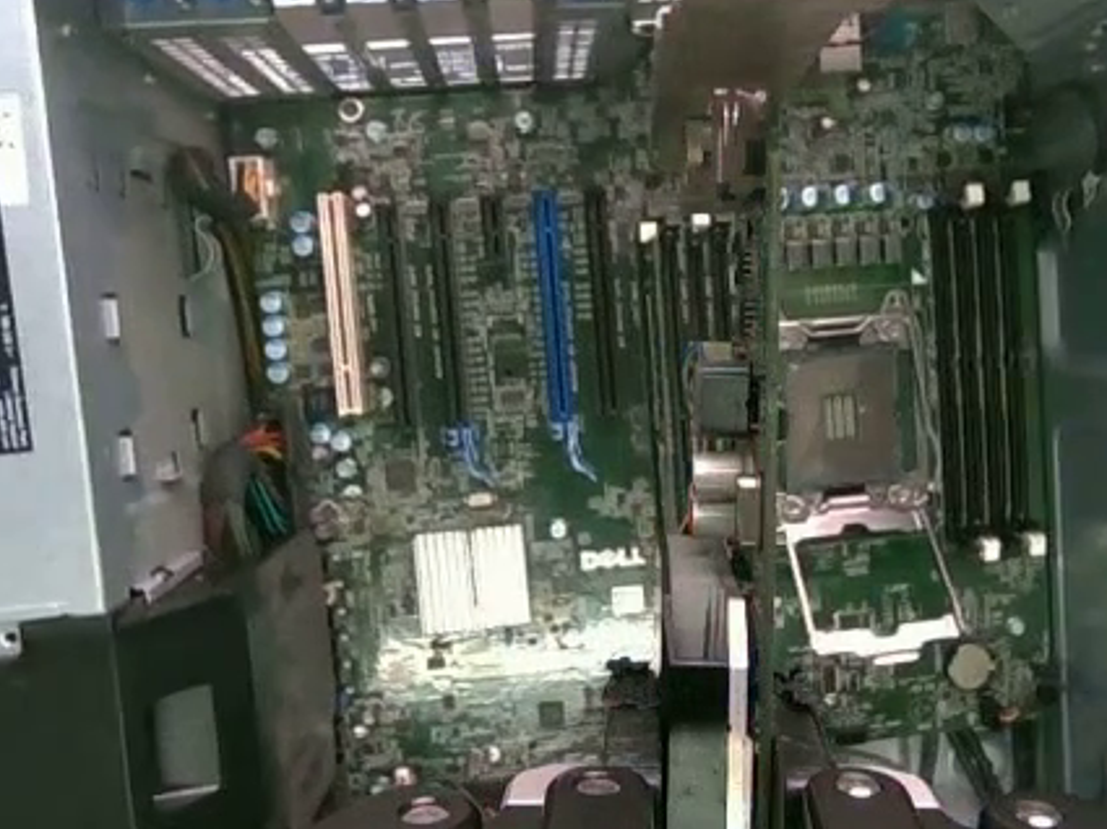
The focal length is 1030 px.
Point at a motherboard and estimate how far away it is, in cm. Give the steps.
Pixel: (501, 301)
Opposite edges: (292, 466), (1036, 351)
Span in the image = sqrt((1036 - 292)^2 + (466 - 351)^2) = 753 px
Real span: about 31.0 cm
Distance = focal length * real span / span in the image = 1030 * 31.0 / 753 = 42.4 cm
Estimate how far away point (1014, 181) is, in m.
0.43
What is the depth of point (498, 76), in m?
0.39
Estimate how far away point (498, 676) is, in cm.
42.3
